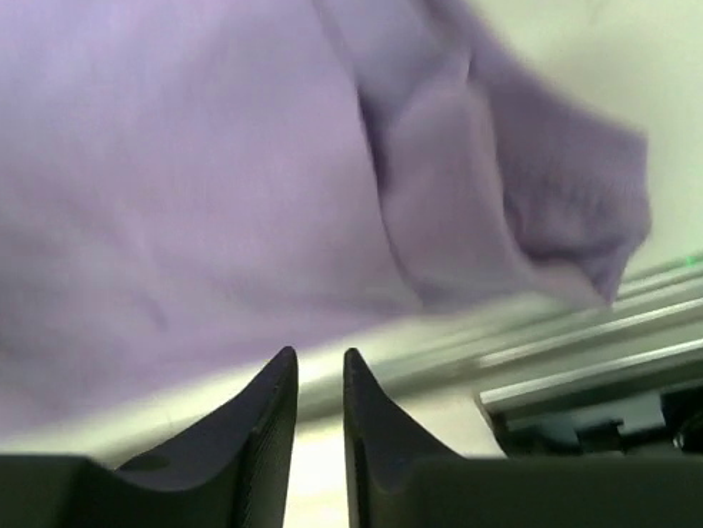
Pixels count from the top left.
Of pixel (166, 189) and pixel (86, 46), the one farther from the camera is pixel (166, 189).
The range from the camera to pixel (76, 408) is 27 cm.
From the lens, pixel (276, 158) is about 17 cm away.
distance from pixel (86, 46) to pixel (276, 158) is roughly 6 cm
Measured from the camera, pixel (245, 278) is 20 cm away.
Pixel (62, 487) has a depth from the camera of 3 cm.
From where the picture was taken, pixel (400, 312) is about 21 cm away.
